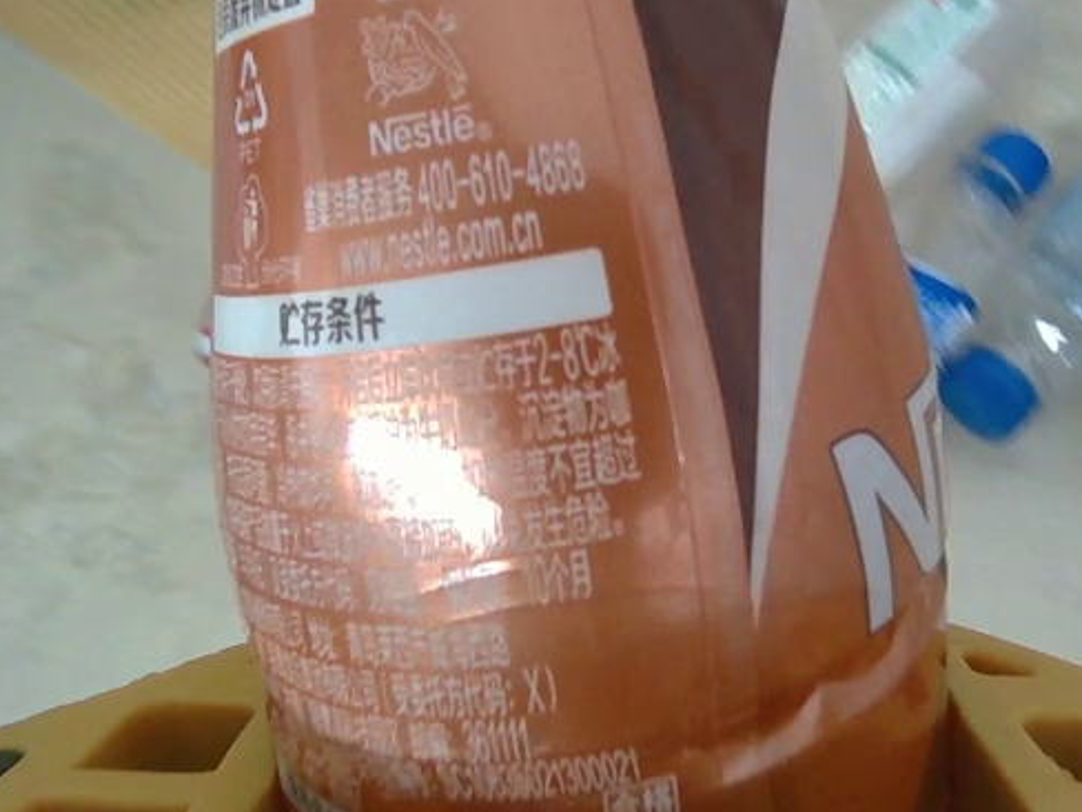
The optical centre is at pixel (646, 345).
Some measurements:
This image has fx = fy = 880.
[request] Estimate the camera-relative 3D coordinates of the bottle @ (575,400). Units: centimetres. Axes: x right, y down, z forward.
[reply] (-0.5, 0.4, 5.7)
